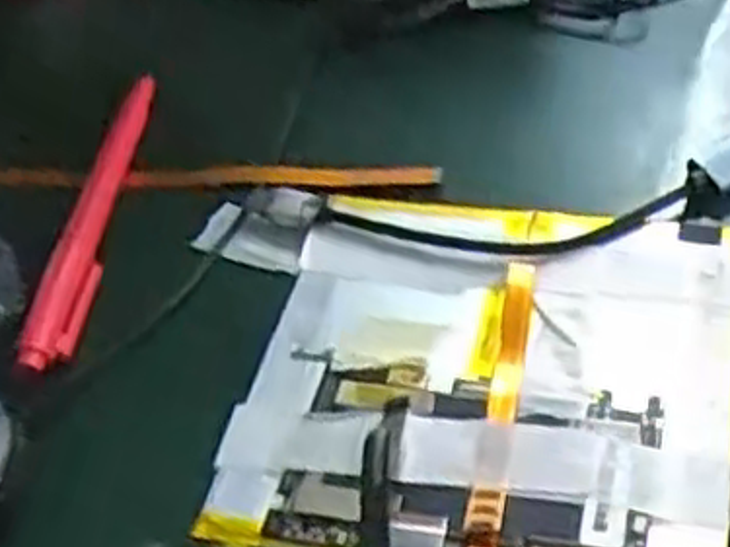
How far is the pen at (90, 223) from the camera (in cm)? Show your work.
Edges: (152, 77), (33, 372)
Real size across the view ~ 10.1 cm
Size in the image = sqrt((152 - 33)**2 + (372 - 77)**2) = 318 px
Focal length ~ 1210 px
Distance from the camera = focal length * real size / size in the image = 1210 * 10.1 / 318 = 38.4 cm
